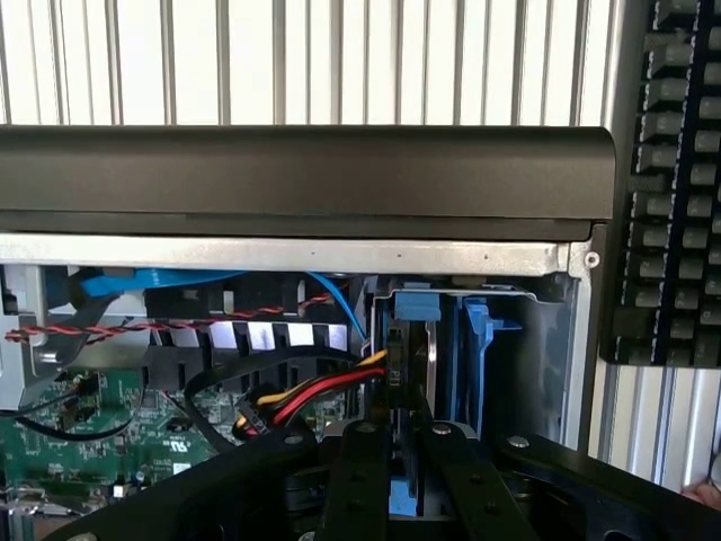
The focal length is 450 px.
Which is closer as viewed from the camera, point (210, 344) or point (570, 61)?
point (210, 344)

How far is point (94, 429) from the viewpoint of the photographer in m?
0.331

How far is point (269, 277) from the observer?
0.215m

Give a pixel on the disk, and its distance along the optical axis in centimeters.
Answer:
(411, 352), 17.1 centimeters

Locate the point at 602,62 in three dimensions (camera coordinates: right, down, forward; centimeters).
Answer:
(16.6, -14.6, 30.0)

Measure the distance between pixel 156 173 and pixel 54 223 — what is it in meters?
0.042

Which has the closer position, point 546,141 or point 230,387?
point 546,141

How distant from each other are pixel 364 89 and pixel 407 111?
34 millimetres

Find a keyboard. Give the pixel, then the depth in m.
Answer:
(676, 182), 0.271 m

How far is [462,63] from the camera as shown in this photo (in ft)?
1.008

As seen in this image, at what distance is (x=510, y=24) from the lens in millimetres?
303

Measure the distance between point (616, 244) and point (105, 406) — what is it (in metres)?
0.382

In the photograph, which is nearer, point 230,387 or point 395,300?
point 395,300

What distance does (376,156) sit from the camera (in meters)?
0.142

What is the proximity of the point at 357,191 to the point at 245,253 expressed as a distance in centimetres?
4.3

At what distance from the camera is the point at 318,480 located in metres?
0.096

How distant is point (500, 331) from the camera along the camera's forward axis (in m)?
0.204

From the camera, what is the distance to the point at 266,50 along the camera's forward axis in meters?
0.312

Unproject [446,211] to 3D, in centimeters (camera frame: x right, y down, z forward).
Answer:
(2.8, -2.0, 14.1)
